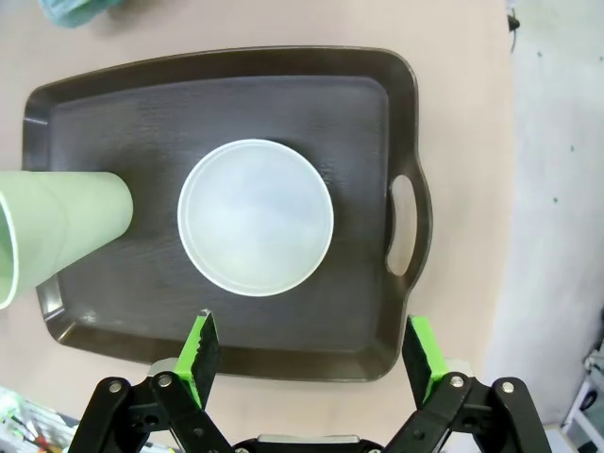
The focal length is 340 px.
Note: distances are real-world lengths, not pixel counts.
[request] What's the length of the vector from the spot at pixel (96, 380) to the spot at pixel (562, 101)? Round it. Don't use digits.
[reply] one hundred sixty-nine centimetres
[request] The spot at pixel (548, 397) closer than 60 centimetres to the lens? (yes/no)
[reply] no
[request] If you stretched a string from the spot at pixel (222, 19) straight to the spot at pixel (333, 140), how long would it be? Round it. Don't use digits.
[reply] fifteen centimetres
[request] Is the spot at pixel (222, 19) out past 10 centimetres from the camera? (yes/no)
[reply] yes
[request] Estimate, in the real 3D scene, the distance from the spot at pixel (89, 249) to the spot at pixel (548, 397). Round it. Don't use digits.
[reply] two hundred four centimetres
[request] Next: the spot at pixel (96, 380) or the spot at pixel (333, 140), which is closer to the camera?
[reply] the spot at pixel (333, 140)
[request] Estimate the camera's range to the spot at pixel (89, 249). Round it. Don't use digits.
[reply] twenty-four centimetres
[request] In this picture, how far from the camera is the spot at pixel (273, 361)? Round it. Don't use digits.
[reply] thirty-one centimetres
